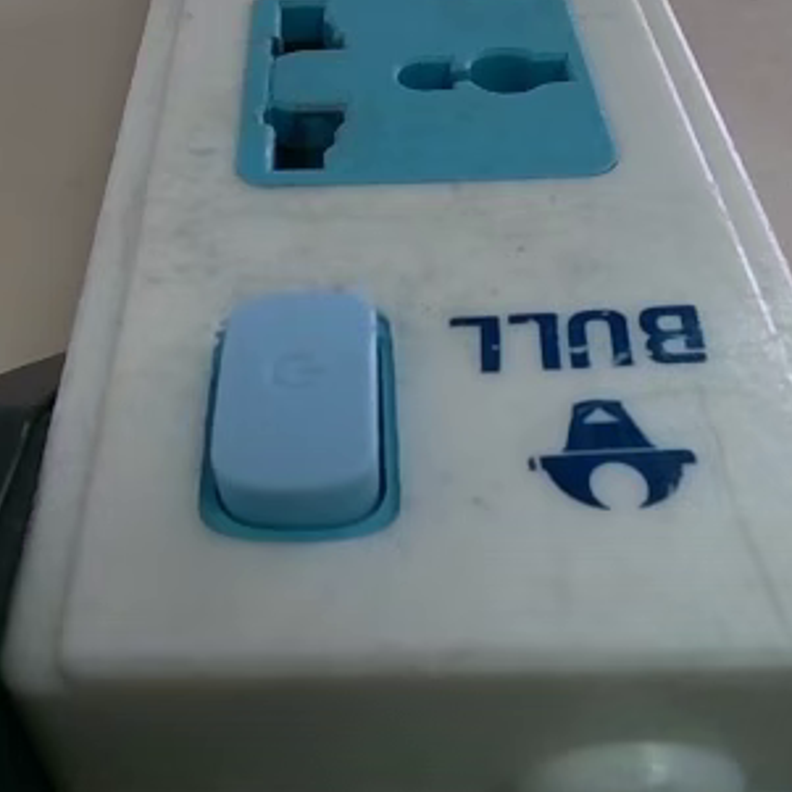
Question: If I drag the long white power strip straight toward the blue switch, which way does it move in the image, left or right?
A. right B. left
Answer: B

Question: From the camera's viewpoint, on which side of the blue switch is the long white power strip located: left or right?
A. right B. left
Answer: A

